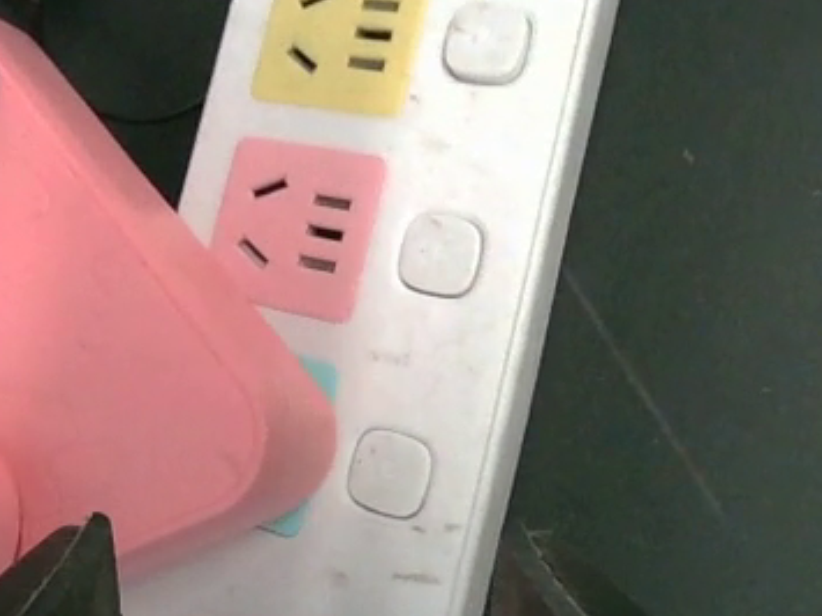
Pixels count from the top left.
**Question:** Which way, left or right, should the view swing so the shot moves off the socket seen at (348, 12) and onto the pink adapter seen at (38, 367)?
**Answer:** left

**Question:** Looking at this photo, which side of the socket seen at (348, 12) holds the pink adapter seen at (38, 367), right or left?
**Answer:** left

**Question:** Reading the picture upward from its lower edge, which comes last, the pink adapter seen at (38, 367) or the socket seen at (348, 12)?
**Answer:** the socket

